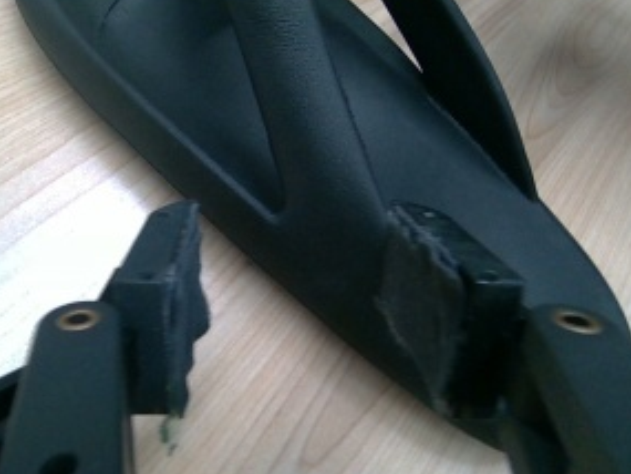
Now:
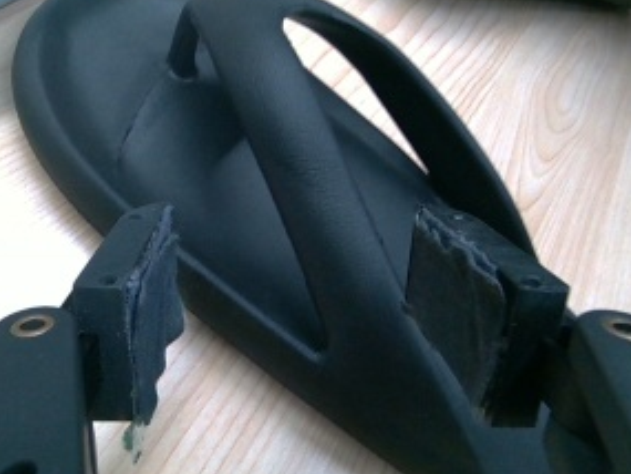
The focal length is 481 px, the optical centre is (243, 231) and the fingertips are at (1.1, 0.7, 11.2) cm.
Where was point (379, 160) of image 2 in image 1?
[371, 54]
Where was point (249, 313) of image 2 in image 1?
[214, 173]
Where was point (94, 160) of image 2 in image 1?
[79, 23]
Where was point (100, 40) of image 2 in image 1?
out of view
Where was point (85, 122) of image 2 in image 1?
out of view
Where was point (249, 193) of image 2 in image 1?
[231, 70]
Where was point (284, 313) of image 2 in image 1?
[246, 174]
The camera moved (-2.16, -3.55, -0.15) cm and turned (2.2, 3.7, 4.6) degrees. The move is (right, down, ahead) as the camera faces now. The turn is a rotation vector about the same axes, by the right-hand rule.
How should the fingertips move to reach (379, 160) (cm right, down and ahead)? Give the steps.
Same point in image 1: (371, 54)
Lens distortion: small
Without the rotation = (371, 54) rotated by (-2.2, -3.7, -4.6) degrees = (323, 69)
Shift in y = 69 - 160 = -91 px
Pixels from centre = 69 - 231 = -162 px
Depth = (focal length × move down - pixels from centre × move ahead) / shift = (481 × (-3.55) - (-162) × (-0.15)) / (-91) = (-1707.55 - 24.3) / (-91) = -1731.85 / (-91) = 19.0 cm
Right of the camera = (x - centre x) × depth / focal length = (379 - 243) × 19.0 / 481 = 5.4 cm
Down from the camera = (y - centre y) × depth / focal length = (160 - 231) × 19.0 / 481 = -2.8 cm
Offset = (right, down, depth) - fingertips = (5.4, -2.8, 19.0) - (1.1, 0.7, 11.2) = (4.3, -3.5, 7.8) cm
Between the fingers? no
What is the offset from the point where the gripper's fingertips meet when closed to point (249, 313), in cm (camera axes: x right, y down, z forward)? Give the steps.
Same point in image 1: (214, 173)
Lens distortion: small
Without the rotation = (214, 173) rotated by (-2.2, -3.7, -4.6) degrees = (179, 195)
Shift in y = 195 - 313 = -118 px
Pixels from centre = 195 - 231 = -36 px
Depth = (focal length × move down - pixels from centre × move ahead) / shift = (481 × (-3.55) - (-36) × (-0.15)) / (-118) = (-1707.55 - 5.4) / (-118) = -1712.95 / (-118) = 14.5 cm
Right of the camera = (x - centre x) × depth / focal length = (249 - 243) × 14.5 / 481 = 0.2 cm
Down from the camera = (y - centre y) × depth / focal length = (313 - 231) × 14.5 / 481 = 2.5 cm
Offset = (right, down, depth) - fingertips = (0.2, 2.5, 14.5) - (1.1, 0.7, 11.2) = (-0.9, 1.8, 3.3) cm
Between the fingers? no
